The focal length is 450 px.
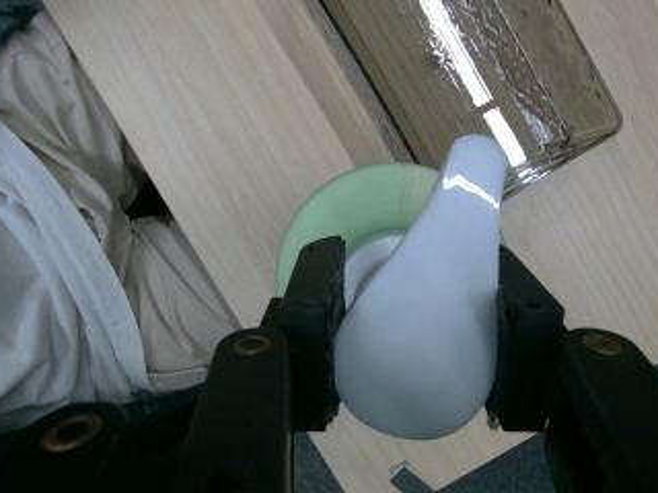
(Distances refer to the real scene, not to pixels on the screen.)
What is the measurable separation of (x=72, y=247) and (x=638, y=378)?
1.492 feet

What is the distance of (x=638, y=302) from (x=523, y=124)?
8.01 inches

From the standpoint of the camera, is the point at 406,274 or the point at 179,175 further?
the point at 179,175

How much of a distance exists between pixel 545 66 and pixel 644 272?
21.4cm

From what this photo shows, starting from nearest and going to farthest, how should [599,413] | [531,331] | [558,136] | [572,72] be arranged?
[599,413], [531,331], [572,72], [558,136]

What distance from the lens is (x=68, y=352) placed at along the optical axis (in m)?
0.438

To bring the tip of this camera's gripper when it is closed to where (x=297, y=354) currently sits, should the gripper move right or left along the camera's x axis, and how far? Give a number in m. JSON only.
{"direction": "left", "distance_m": 0.023}

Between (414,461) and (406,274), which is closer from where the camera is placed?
(406,274)

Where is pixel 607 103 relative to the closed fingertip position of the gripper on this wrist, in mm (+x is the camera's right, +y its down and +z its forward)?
(193, -114, 208)

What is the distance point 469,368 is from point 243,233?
35.0 centimetres

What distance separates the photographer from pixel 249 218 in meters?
0.414

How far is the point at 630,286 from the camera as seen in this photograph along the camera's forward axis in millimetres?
402

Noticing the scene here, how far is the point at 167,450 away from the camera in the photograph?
0.213 feet

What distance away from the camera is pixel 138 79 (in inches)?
16.16

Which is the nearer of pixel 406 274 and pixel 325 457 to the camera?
pixel 406 274

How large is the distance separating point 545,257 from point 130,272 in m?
0.408

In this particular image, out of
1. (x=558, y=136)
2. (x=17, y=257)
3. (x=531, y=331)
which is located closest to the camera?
(x=531, y=331)

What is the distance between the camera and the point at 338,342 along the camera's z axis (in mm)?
88

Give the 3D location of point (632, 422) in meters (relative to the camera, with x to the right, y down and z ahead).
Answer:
(0.037, 0.021, 0.051)

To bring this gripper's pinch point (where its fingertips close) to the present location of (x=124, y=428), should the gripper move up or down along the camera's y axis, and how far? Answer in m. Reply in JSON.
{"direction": "down", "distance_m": 0.018}

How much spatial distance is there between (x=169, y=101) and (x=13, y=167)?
0.148 meters

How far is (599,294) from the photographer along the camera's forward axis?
15.91 inches

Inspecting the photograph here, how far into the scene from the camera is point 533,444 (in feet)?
3.549

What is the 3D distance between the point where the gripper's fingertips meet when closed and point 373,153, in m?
0.309

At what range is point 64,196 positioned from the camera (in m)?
0.419

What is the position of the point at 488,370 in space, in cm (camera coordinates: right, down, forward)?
(3.0, 2.4, 8.3)

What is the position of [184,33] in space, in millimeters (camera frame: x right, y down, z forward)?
(-128, -189, 406)
